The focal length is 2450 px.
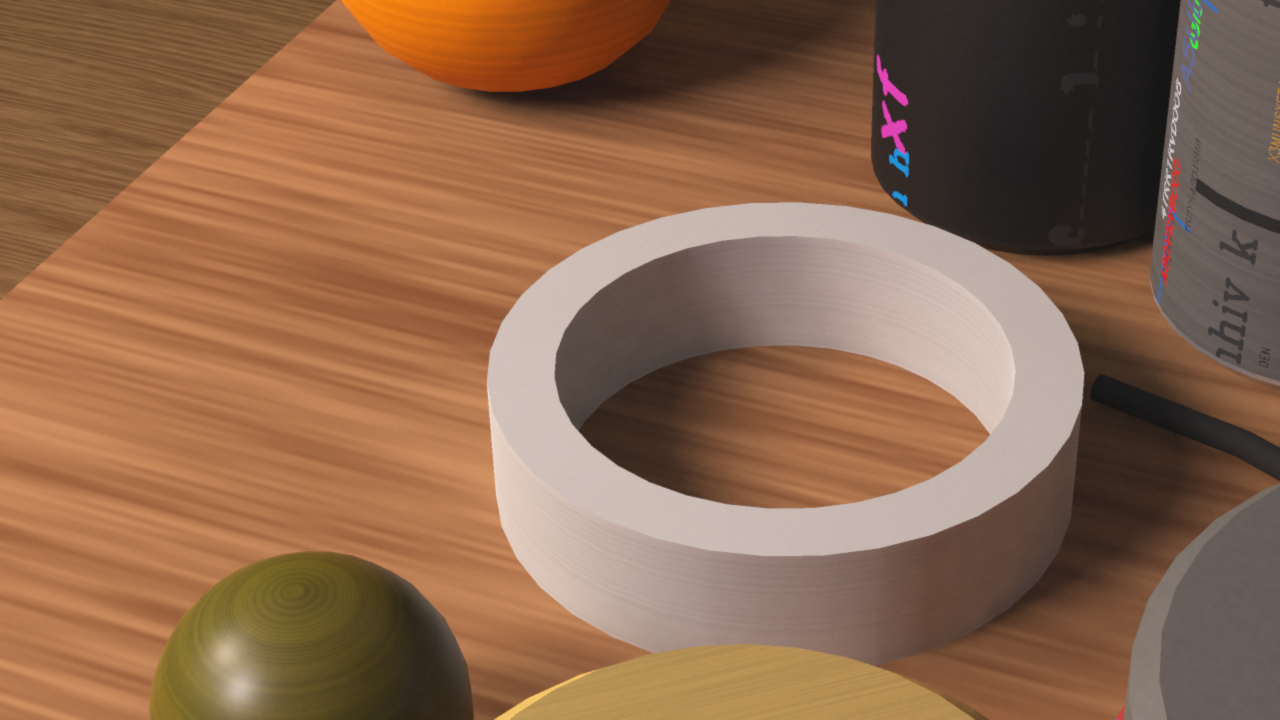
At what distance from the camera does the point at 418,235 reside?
48.3 cm

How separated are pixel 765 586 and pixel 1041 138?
0.407ft

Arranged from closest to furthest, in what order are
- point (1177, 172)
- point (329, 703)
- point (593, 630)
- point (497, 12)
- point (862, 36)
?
point (329, 703) < point (593, 630) < point (1177, 172) < point (497, 12) < point (862, 36)

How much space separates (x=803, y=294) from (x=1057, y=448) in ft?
0.24

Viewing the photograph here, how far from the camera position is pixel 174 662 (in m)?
0.33

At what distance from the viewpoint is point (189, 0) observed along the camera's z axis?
199.4cm

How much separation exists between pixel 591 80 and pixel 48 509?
0.17 metres

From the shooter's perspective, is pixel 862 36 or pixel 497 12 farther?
pixel 862 36

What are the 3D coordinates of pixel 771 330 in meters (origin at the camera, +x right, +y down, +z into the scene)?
(0.024, -0.005, 0.447)

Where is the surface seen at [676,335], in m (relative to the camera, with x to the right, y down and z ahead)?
(0.007, -0.004, 0.443)

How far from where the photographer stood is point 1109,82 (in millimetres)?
444

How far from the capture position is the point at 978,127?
0.45 meters

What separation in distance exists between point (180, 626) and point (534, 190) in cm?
17.8

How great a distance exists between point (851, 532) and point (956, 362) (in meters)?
0.07

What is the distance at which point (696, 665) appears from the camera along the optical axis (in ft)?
0.61

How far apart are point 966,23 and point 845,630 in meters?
0.13

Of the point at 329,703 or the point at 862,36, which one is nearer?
the point at 329,703

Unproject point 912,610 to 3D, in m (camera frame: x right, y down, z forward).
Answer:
(0.042, 0.038, 0.376)

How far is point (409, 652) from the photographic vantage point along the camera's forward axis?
33.0 centimetres

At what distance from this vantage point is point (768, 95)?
523mm

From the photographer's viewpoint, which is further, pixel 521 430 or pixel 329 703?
pixel 521 430

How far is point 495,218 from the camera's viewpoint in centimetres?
48.7

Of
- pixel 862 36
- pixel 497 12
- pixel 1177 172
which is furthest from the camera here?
pixel 862 36
